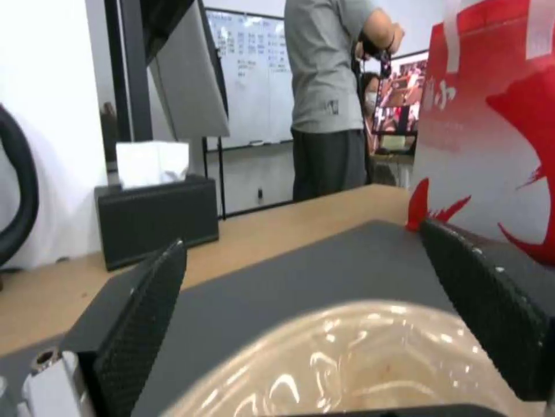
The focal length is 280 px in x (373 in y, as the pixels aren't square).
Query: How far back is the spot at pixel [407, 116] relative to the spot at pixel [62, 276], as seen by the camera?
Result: 115.8 centimeters
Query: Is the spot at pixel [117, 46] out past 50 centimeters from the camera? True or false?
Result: True
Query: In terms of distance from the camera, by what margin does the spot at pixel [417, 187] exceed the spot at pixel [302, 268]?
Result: 10.2 centimeters
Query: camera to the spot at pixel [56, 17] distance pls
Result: 46.8 centimeters
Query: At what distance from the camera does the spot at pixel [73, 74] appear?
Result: 49.0 centimeters
